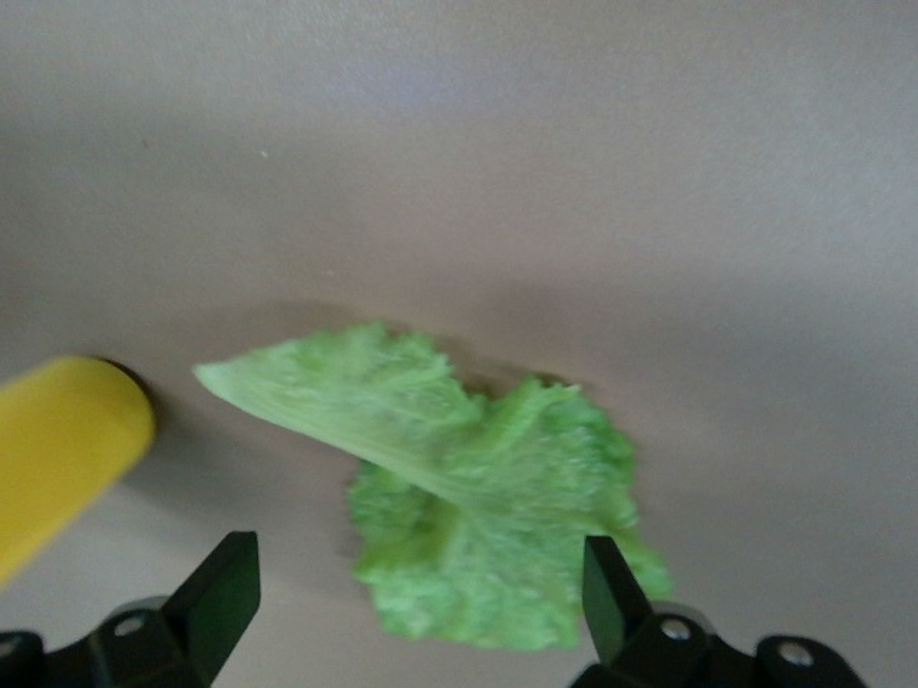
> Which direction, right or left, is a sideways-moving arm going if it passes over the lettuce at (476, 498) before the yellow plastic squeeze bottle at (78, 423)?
left
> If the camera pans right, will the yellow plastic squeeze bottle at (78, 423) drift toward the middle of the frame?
no
